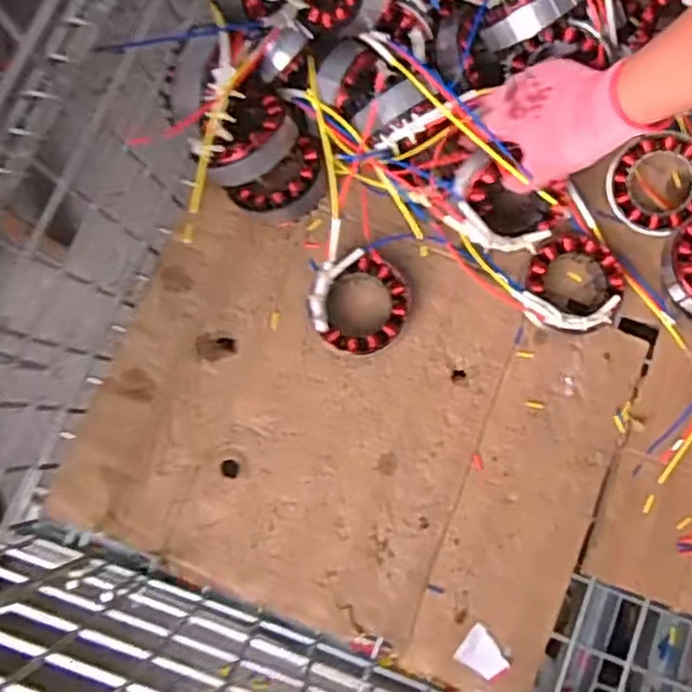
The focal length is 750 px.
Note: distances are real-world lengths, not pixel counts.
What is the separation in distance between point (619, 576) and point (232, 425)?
0.350 meters

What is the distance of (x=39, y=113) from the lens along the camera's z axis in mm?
444

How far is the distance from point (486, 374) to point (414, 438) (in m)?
0.083

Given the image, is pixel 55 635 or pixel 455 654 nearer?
pixel 55 635

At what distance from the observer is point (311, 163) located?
62.3cm

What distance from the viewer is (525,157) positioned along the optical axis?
1.732 feet

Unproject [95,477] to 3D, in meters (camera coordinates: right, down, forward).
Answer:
(-0.203, 0.105, 0.638)

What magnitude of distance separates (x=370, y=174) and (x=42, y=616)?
15.50 inches

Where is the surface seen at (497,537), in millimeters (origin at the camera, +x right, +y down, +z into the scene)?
(128, 160, 642)

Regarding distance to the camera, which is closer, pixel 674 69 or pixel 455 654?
pixel 674 69

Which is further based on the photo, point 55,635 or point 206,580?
point 206,580

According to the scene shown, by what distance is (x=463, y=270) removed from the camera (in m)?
0.669

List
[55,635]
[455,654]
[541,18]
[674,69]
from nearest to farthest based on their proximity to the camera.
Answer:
[674,69] → [55,635] → [541,18] → [455,654]

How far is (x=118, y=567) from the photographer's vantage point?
65.3 centimetres

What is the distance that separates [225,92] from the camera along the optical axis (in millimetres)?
533

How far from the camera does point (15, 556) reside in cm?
61.3

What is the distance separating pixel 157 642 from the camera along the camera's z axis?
0.528 meters

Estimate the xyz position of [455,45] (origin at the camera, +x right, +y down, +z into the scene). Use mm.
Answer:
(93, -256, 616)

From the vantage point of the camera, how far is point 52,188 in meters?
0.482

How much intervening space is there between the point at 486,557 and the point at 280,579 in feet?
0.562

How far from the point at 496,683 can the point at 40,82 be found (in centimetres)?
55.7

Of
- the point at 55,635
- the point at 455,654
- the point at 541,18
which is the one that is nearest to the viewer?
the point at 55,635

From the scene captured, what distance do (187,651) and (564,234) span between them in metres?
0.431
